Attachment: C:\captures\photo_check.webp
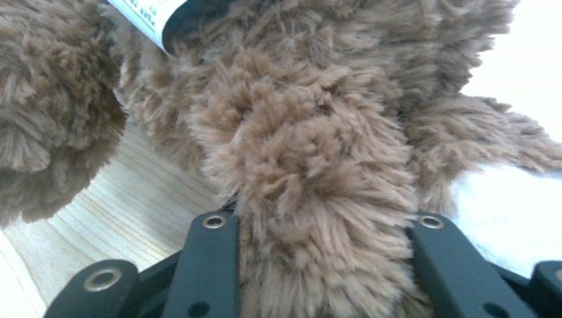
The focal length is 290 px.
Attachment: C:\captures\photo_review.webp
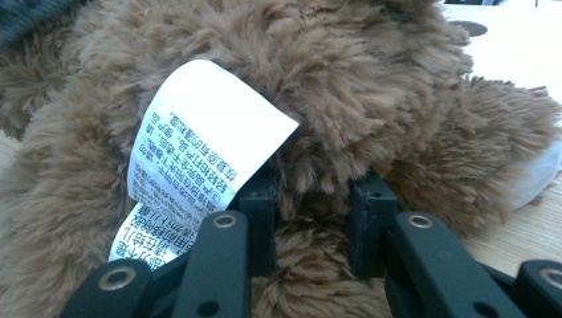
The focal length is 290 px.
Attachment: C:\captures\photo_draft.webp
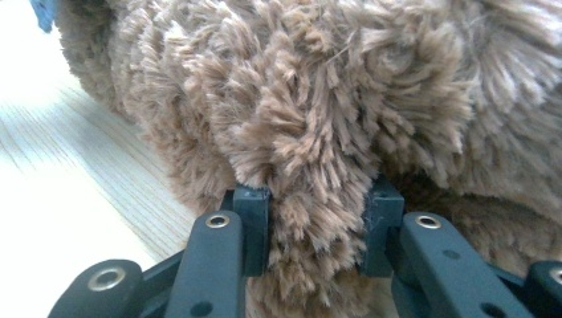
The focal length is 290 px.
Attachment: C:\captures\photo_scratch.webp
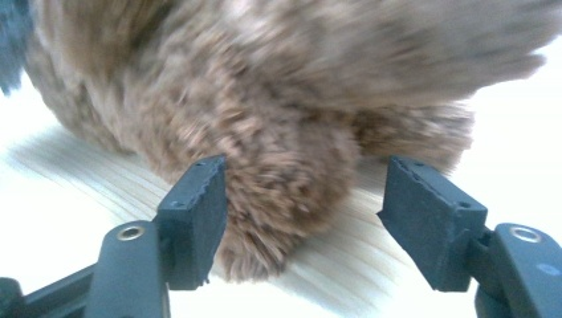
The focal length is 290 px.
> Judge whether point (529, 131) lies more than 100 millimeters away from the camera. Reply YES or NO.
YES
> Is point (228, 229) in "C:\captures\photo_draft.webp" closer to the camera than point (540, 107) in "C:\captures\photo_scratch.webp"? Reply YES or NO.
YES
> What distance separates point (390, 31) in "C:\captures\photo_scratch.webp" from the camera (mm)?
68 millimeters
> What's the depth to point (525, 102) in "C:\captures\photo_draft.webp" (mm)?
67 millimeters
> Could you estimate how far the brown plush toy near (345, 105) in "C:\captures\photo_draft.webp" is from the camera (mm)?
75 millimeters
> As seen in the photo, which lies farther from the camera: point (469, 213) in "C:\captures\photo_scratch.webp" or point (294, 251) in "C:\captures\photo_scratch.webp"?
Point (294, 251) in "C:\captures\photo_scratch.webp"
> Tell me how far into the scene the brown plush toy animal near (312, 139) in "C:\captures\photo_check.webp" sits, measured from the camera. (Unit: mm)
74 millimeters
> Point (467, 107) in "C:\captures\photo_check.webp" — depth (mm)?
94 millimeters
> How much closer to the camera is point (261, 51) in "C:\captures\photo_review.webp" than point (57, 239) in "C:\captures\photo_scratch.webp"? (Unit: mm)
81 millimeters
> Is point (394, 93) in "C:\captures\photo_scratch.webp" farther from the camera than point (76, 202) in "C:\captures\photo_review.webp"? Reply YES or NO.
NO
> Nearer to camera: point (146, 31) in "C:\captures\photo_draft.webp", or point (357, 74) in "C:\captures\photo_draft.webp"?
Point (357, 74) in "C:\captures\photo_draft.webp"
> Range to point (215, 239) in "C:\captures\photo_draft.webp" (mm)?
64 millimeters
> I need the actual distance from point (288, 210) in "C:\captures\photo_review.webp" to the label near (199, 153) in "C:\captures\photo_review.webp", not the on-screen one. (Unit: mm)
32 millimeters
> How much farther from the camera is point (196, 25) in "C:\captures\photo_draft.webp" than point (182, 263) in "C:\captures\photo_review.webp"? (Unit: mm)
23 millimeters
